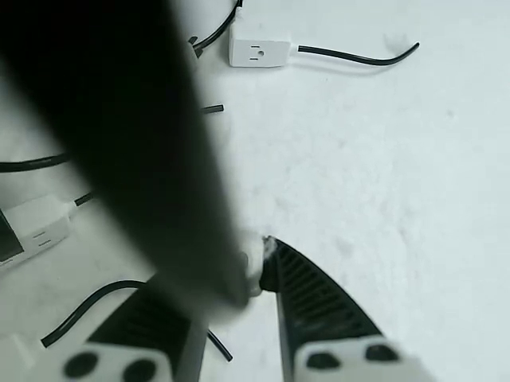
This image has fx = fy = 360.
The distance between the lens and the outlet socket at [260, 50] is 29.2 centimetres.
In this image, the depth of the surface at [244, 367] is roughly 20.9 centimetres.
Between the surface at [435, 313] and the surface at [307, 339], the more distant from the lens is the surface at [435, 313].
